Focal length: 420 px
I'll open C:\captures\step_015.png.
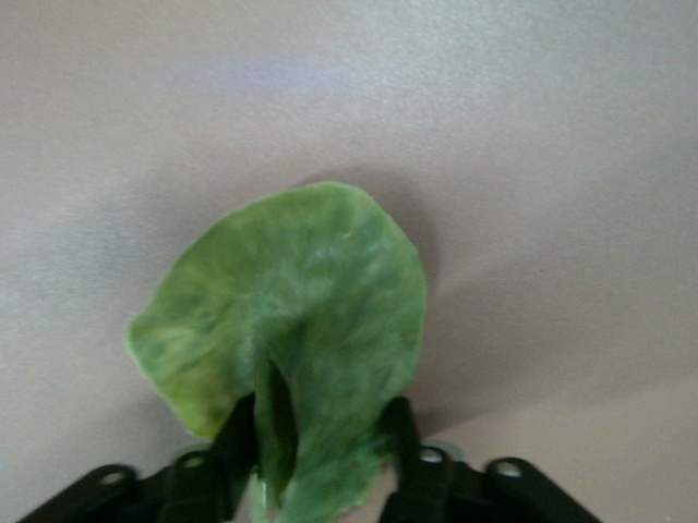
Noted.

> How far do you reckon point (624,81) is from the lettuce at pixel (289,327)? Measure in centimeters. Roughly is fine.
12
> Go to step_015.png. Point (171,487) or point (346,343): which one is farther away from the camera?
point (346,343)
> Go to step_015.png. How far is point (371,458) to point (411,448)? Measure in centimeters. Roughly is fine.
2
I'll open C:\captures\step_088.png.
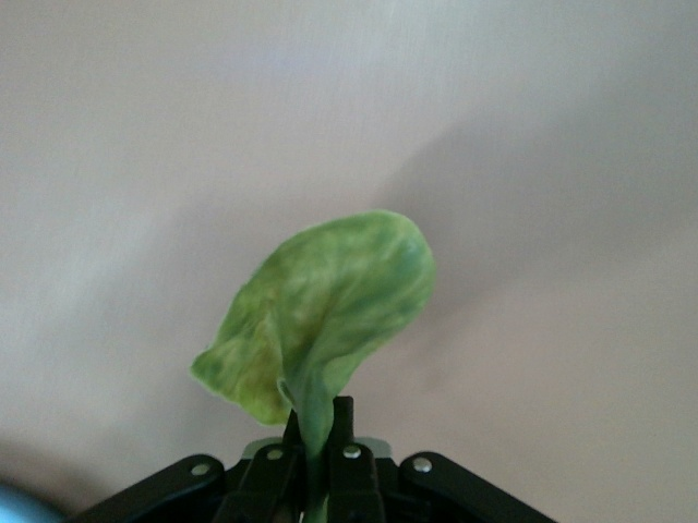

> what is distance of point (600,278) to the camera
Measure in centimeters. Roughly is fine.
22
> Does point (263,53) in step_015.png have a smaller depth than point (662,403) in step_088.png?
yes
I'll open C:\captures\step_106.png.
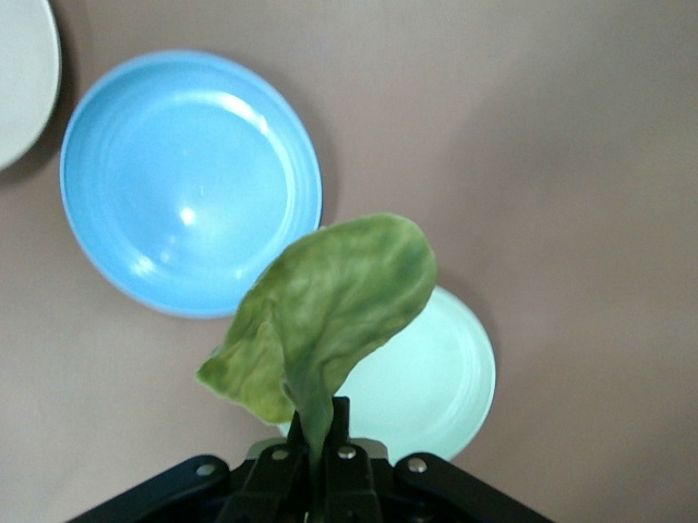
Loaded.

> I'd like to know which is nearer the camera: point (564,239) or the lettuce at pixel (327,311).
lettuce at pixel (327,311)
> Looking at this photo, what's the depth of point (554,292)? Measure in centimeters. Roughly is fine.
37
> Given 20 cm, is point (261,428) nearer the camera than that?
no
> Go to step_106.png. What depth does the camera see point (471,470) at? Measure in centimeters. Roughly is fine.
42
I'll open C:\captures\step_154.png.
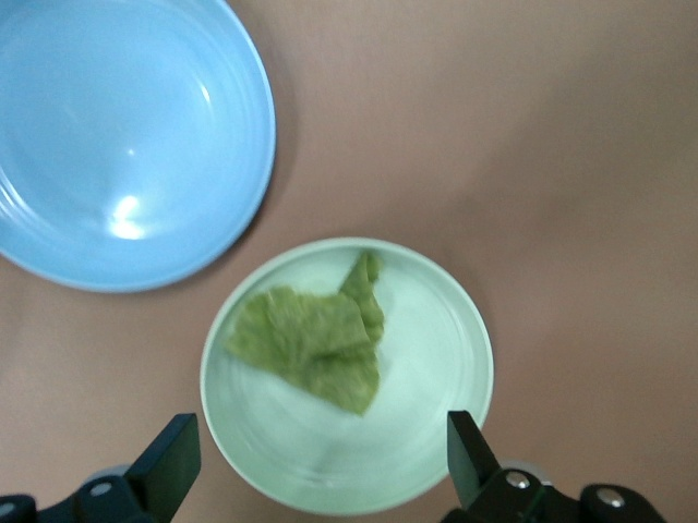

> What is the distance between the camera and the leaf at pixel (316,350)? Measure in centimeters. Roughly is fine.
28
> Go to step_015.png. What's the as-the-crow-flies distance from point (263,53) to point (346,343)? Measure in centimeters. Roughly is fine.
9
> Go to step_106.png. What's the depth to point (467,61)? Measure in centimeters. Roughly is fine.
32
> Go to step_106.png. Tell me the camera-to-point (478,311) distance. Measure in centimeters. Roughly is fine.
38
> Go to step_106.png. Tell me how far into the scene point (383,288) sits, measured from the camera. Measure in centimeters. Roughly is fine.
14
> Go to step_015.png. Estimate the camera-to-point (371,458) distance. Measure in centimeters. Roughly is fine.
14
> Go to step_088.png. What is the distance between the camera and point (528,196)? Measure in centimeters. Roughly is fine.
20
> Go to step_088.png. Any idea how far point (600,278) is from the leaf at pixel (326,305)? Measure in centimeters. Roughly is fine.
16
